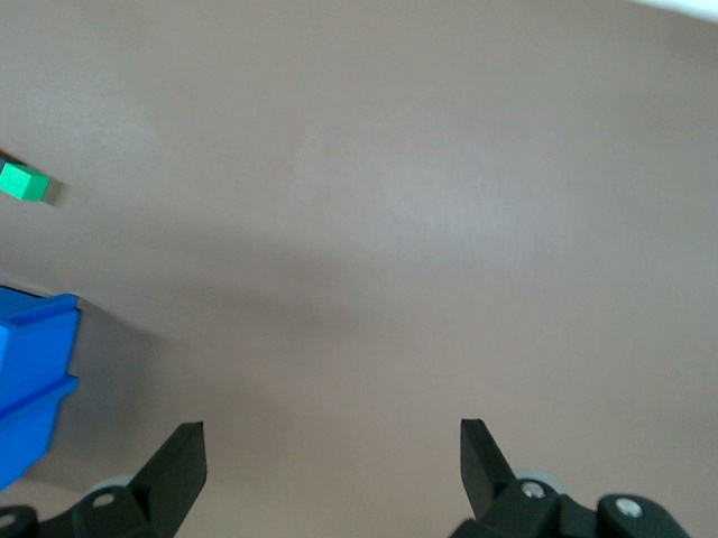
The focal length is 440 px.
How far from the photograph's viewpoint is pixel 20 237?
0.59 metres

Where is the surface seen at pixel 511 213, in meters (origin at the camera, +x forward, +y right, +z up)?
(0.561, 0.193, 0.074)

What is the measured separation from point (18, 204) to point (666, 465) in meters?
0.96

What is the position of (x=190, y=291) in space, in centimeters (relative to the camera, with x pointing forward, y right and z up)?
(59.1, -23.4, -2.9)

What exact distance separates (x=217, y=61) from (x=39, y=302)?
38.3 centimetres

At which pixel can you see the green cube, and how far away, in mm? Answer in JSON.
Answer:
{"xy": [25, 182], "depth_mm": 545}

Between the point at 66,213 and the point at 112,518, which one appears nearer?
the point at 112,518

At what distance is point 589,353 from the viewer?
0.58 m

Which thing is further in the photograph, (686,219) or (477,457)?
(686,219)

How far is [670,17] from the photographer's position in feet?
1.72

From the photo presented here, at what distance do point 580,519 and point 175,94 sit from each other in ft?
2.02

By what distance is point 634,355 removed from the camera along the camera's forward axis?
0.58m

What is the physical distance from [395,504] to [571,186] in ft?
1.64

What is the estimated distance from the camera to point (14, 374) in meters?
0.49

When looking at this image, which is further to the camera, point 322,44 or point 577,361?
point 577,361

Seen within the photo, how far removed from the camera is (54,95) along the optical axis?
1.864ft

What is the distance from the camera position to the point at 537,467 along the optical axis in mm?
601

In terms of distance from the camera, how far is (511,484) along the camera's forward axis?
11.0 cm
